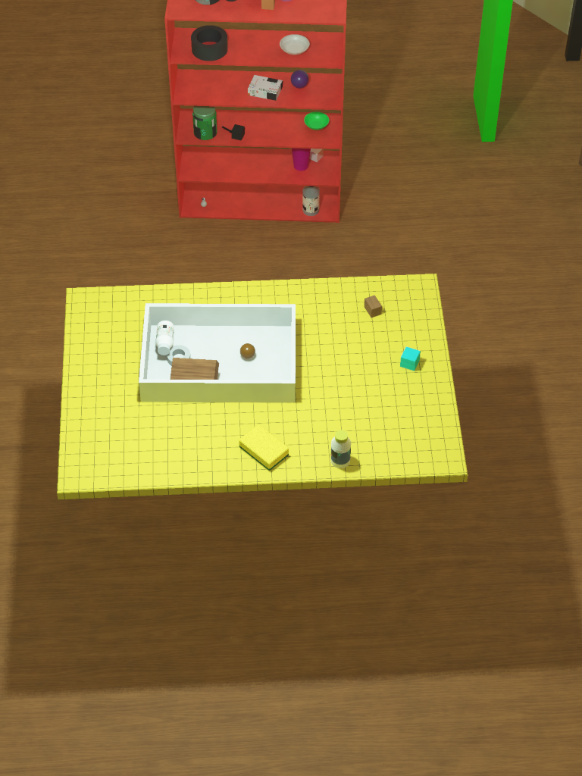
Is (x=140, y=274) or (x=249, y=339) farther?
(x=140, y=274)

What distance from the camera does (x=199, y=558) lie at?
4.502 m

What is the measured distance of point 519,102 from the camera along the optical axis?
5.726m

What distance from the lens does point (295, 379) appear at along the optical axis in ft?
12.922

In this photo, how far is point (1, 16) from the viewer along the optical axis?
6.035m

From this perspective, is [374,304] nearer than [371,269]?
Yes

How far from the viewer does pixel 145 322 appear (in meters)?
4.056

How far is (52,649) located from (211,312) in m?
1.012

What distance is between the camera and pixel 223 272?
204.70 inches

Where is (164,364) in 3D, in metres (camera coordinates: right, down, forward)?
(-0.317, -0.058, 4.062)

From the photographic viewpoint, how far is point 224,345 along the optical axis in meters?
4.104

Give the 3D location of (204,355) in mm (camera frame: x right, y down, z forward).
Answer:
(-219, -81, 4081)

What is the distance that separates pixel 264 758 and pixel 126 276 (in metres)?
1.745

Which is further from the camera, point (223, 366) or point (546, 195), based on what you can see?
point (546, 195)

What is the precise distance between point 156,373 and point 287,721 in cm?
96.6

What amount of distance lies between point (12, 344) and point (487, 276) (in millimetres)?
1518

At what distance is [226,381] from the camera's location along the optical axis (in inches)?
154.88
